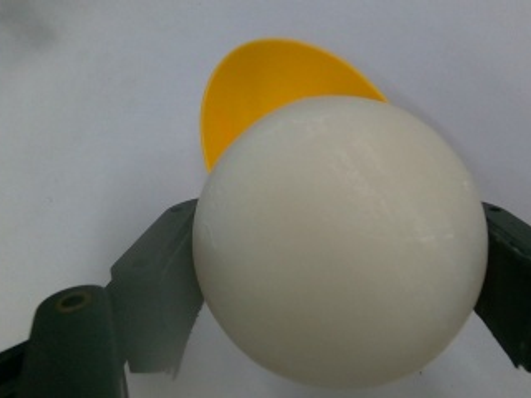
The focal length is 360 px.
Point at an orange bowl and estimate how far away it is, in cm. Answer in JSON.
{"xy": [272, 82], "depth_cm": 17.3}
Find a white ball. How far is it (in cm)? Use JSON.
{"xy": [339, 241], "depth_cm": 6.7}
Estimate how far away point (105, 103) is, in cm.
22.8
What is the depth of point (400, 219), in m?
0.068
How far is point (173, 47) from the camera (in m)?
0.235
